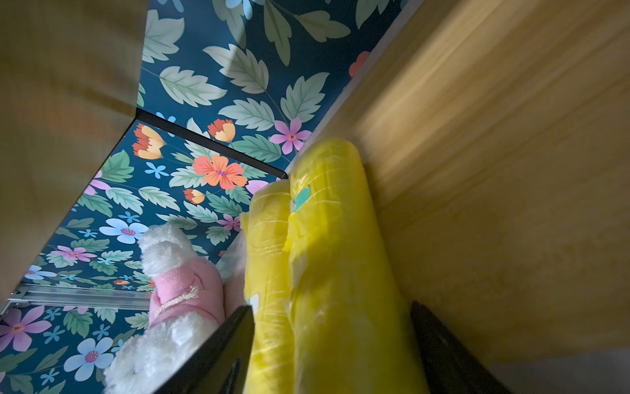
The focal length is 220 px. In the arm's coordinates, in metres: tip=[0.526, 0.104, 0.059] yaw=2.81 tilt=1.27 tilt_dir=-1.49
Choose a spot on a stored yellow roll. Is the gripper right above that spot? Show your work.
Stored yellow roll: pixel (357, 353)
Spot straight below the gripper: (336, 319)
Error right in the picture ≈ 0.018 m
Error up in the picture ≈ -0.012 m
Picture right, in the arm's axes = (cos(yaw), sin(yaw)) = (cos(2.81), sin(2.81)) = (-0.946, 0.326)
Picture up, in the arm's axes = (-sin(yaw), cos(yaw)) = (-0.326, -0.946)
Move = error right * picture right + error up * picture up = 0.018 * (-0.946, 0.326) + (-0.012) * (-0.326, -0.946) = (-0.013, 0.017) m
Target = tip + move = (0.526, 0.104) + (-0.013, 0.017) = (0.513, 0.121) m
Length of the move = sqrt((-0.013)^2 + 0.017^2) = 0.021 m
Lined up (within 0.02 m)? 0.021 >= 0.02, so no
